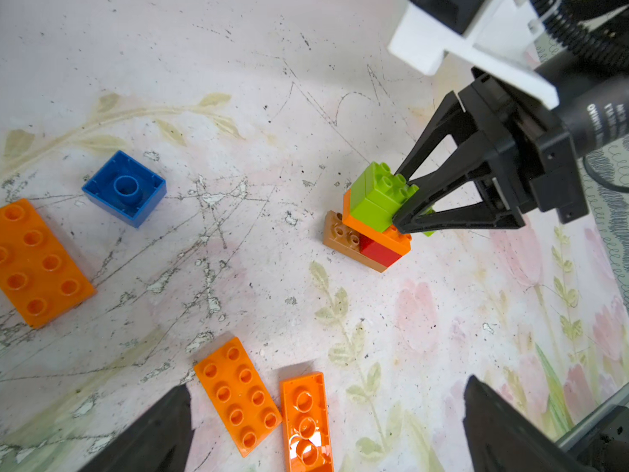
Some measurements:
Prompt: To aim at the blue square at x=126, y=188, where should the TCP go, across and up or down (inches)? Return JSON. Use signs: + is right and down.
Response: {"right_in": -5.1, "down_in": -1.3}

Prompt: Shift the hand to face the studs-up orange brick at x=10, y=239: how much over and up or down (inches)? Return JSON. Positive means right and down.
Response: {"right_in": -6.9, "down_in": -0.7}

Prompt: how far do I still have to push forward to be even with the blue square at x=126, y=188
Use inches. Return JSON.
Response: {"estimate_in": 4.6}

